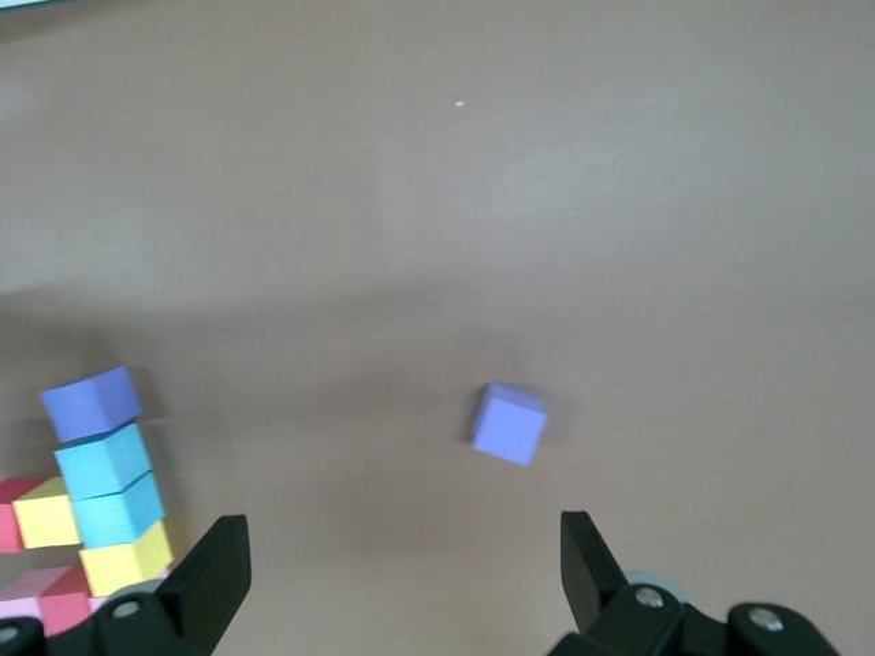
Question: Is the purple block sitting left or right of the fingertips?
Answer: Right.

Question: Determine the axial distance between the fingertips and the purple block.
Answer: Around 0.383 m forward.

